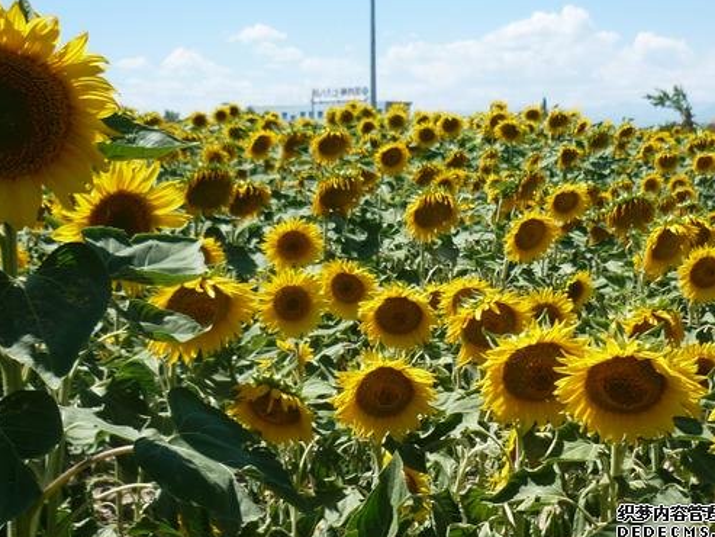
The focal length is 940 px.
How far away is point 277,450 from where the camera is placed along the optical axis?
301 cm

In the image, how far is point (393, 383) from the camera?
288 centimetres

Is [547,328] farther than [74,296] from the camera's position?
Yes

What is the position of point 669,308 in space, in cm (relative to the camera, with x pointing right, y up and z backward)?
(111, -14, -334)

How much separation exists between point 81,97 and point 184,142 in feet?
0.61

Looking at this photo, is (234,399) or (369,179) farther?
(369,179)

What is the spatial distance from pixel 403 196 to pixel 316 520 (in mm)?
5486

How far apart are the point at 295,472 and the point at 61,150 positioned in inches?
72.4

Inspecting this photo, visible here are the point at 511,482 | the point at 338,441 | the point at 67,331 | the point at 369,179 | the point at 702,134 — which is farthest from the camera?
the point at 702,134

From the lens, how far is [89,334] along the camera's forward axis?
1.28 m

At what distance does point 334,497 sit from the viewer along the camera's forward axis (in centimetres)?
259

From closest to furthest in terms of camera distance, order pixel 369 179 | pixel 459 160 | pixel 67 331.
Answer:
pixel 67 331, pixel 369 179, pixel 459 160

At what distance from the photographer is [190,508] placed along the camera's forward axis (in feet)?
7.24

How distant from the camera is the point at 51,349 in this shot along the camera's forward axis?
1.27m

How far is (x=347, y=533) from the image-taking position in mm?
1870

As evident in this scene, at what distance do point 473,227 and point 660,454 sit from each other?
157 inches

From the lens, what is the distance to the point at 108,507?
4.18 m

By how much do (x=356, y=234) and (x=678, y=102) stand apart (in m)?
13.8

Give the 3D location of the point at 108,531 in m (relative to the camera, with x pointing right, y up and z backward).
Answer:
(-0.63, -0.66, -2.35)

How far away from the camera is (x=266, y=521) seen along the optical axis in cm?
261

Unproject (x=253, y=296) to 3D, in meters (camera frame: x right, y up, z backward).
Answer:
(-0.34, -0.09, -3.08)

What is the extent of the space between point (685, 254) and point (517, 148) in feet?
21.3

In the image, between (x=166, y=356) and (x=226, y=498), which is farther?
(x=166, y=356)
